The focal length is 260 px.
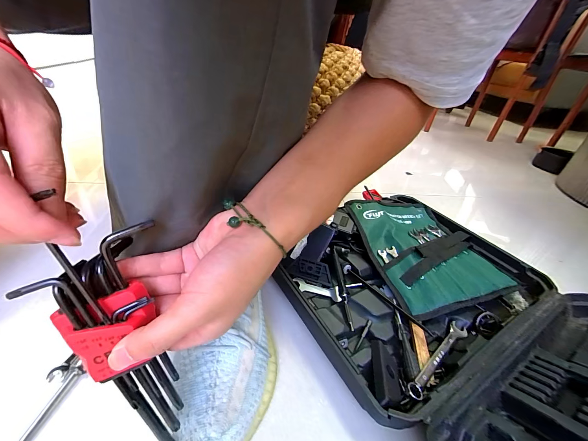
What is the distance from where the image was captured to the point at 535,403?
27.6 centimetres

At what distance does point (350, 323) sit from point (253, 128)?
0.958ft

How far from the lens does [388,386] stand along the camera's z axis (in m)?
0.28

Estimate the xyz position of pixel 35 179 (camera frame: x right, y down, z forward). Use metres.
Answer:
(-0.133, -0.021, 0.136)

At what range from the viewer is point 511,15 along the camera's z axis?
0.571 ft

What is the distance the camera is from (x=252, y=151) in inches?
7.76

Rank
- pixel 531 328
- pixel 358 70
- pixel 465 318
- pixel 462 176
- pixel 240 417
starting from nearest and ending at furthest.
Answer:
pixel 240 417 < pixel 531 328 < pixel 465 318 < pixel 358 70 < pixel 462 176

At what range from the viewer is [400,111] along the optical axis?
232mm

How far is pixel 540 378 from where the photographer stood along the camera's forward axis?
30.0 cm

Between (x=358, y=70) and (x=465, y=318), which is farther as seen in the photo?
(x=358, y=70)

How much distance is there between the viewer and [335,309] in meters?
0.39

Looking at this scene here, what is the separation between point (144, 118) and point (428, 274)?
1.394 ft

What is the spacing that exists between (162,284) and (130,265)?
27 mm

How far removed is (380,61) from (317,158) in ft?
0.34

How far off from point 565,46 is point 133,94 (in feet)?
5.17

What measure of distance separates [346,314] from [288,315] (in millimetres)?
81

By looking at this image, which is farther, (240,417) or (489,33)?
(240,417)

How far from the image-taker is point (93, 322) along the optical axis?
0.16 m

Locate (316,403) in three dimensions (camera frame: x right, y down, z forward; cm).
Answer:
(2.5, 20.7, 29.8)

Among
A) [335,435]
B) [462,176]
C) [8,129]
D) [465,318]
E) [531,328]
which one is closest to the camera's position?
[8,129]

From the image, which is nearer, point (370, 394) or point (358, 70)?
point (370, 394)

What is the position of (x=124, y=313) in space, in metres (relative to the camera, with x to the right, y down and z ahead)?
(-0.107, 0.059, 0.168)

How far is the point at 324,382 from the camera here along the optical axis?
0.32 m
